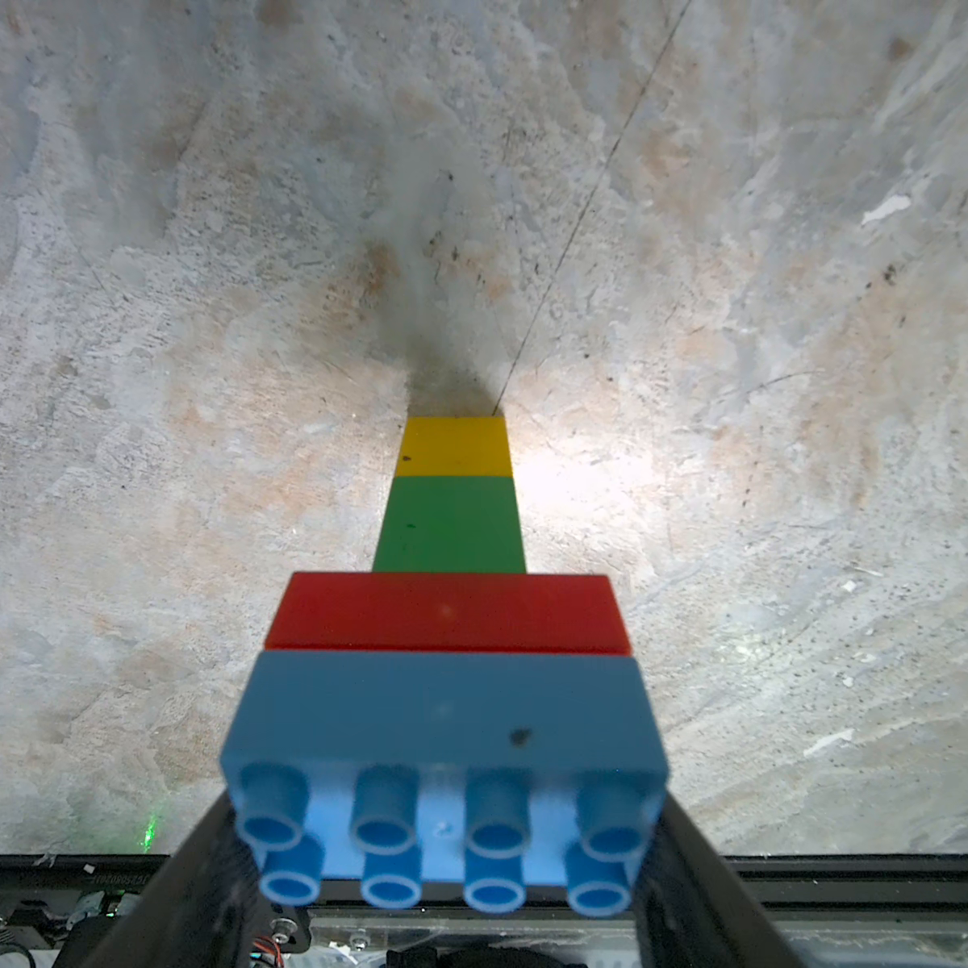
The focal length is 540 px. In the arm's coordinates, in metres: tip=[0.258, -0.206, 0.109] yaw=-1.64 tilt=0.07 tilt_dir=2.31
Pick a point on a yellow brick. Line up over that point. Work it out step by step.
Yellow brick: at (447, 445)
Where the gripper would land: (445, 802)
Offset right in the image: about -0.004 m
Offset up in the image: about 0.024 m
Image right, in the arm's axes = (cos(yaw), sin(yaw)) = (cos(-1.64), sin(-1.64)) = (-0.069, -0.998)
Image up, in the arm's axes = (-sin(yaw), cos(yaw)) = (0.998, -0.069)
Move = offset right * image right + offset up * image up = -0.004 * (-0.069, -0.998) + 0.024 * (0.998, -0.069) = (0.024, 0.002) m
New position = tip + move = (0.258, -0.206) + (0.024, 0.002) = (0.282, -0.204) m
Length of the move = sqrt(0.024^2 + 0.002^2) = 0.024 m
Lined up already (within 0.02 m)? 0.024 >= 0.02, so no
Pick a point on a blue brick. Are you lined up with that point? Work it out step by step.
Blue brick: at (377, 748)
Where the gripper would land: (445, 802)
Offset right in the image: about -0.010 m
Offset up in the image: about 0.023 m
Image right, in the arm's axes = (cos(yaw), sin(yaw)) = (cos(-1.64), sin(-1.64)) = (-0.069, -0.998)
Image up, in the arm's axes = (-sin(yaw), cos(yaw)) = (0.998, -0.069)
Move = offset right * image right + offset up * image up = -0.010 * (-0.069, -0.998) + 0.023 * (0.998, -0.069) = (0.024, 0.008) m
New position = tip + move = (0.258, -0.206) + (0.024, 0.008) = (0.282, -0.198) m
Length of the move = sqrt(0.024^2 + 0.008^2) = 0.025 m
Lined up (within 0.02 m)? 0.025 >= 0.02, so no
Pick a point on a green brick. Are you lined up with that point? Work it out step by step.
Green brick: at (452, 519)
Where the gripper would land: (445, 802)
Offset right in the image: about -0.001 m
Offset up in the image: about 0.021 m
Image right, in the arm's axes = (cos(yaw), sin(yaw)) = (cos(-1.64), sin(-1.64)) = (-0.069, -0.998)
Image up, in the arm's axes = (-sin(yaw), cos(yaw)) = (0.998, -0.069)
Move = offset right * image right + offset up * image up = -0.001 * (-0.069, -0.998) + 0.021 * (0.998, -0.069) = (0.021, 0.000) m
New position = tip + move = (0.258, -0.206) + (0.021, 0.000) = (0.279, -0.206) m
Length of the move = sqrt(0.021^2 + 0.000^2) = 0.021 m
Lined up (within 0.02 m)? 0.021 >= 0.02, so no
